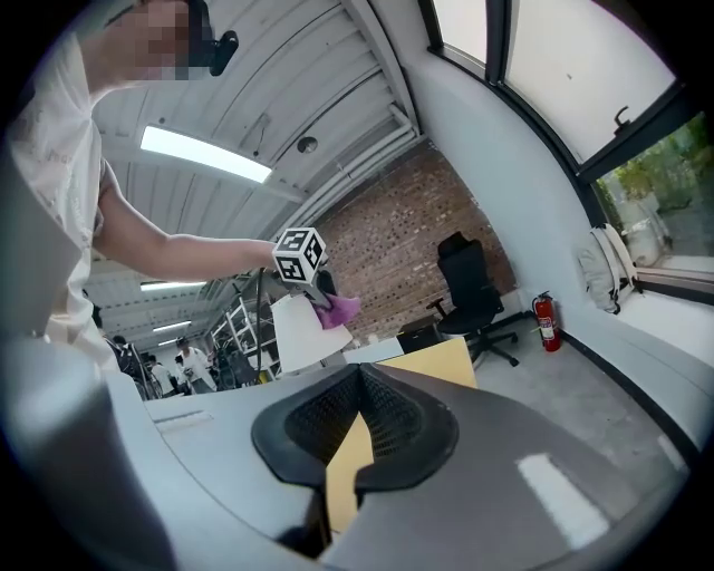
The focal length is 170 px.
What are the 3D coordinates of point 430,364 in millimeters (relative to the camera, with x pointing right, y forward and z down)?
(221, 486, 264)

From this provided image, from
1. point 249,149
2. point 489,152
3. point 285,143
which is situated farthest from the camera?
point 285,143

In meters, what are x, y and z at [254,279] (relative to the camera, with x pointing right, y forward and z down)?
(-2.459, 3.548, -0.051)

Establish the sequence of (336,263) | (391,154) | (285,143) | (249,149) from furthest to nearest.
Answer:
(336,263) > (391,154) > (285,143) > (249,149)

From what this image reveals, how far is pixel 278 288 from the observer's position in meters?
3.18

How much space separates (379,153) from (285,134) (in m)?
1.11

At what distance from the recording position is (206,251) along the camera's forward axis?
0.24 m

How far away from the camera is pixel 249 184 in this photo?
61.06 inches

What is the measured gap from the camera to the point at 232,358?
6.651ft

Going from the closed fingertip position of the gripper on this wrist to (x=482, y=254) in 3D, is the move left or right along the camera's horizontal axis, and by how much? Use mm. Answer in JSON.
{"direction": "right", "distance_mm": 1096}

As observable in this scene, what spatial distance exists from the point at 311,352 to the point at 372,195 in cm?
227.5

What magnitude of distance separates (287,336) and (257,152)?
6.631 feet

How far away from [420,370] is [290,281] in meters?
0.46

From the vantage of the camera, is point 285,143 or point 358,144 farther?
point 358,144

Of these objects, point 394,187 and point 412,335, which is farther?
point 394,187

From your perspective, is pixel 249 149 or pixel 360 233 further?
pixel 360 233

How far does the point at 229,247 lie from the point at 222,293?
4615 millimetres

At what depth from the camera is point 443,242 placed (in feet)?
5.34

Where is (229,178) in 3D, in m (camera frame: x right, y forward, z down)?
(-1.376, 1.337, -1.075)

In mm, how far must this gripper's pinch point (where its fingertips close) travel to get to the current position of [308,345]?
301

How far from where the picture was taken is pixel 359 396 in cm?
10.0

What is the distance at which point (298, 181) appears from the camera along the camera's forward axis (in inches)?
82.96

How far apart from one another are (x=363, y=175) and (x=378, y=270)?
4.308ft

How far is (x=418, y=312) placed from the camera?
206.0 cm

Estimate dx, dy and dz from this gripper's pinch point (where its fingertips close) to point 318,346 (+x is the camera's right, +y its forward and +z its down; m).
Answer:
(-0.091, 0.263, 0.097)

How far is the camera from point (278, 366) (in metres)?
2.98

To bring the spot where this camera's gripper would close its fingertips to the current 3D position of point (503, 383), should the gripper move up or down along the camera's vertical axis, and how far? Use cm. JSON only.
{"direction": "down", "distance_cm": 69.3}
